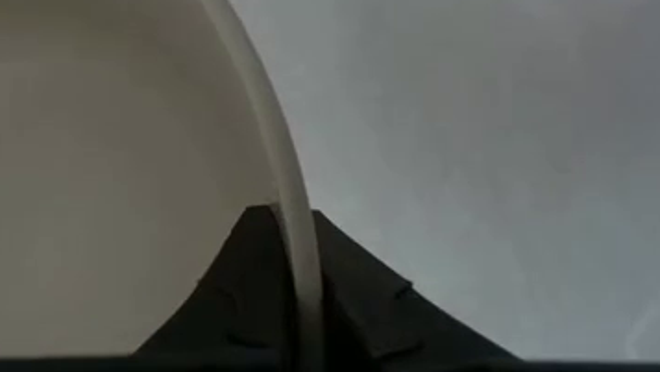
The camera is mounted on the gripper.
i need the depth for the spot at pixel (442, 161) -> 19.3 centimeters
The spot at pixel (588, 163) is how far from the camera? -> 16.8 centimeters
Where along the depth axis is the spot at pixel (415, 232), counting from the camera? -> 20.8 centimeters
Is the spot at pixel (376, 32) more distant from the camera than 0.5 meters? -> No
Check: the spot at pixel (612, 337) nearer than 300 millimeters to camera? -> Yes
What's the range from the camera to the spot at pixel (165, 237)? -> 13.6 centimeters
